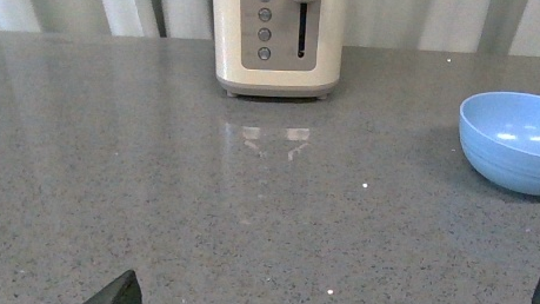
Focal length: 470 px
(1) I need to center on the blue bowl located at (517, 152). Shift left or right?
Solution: right
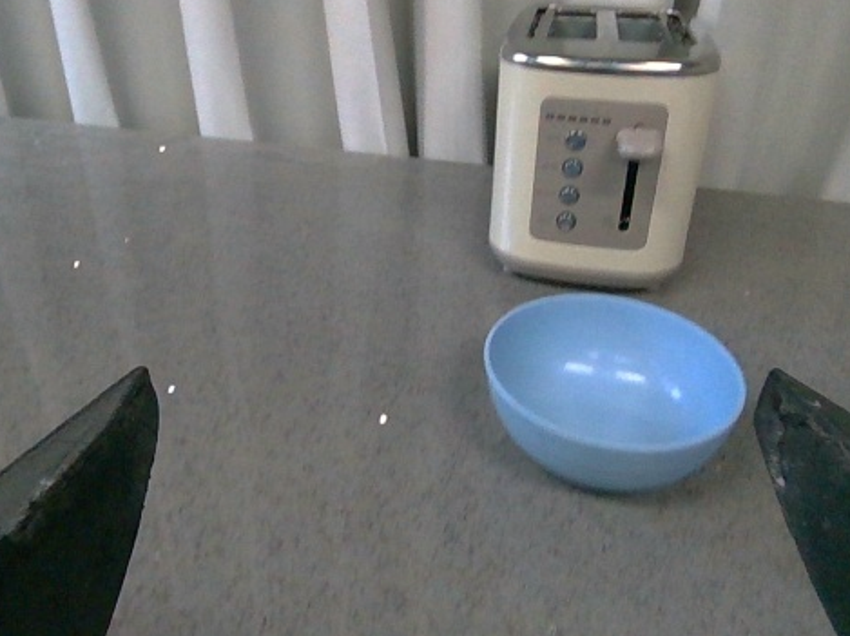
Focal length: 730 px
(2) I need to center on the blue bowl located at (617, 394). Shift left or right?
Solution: right
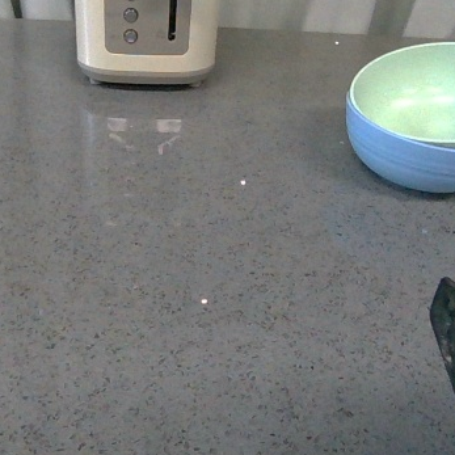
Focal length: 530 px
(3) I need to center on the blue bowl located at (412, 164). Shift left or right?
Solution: right
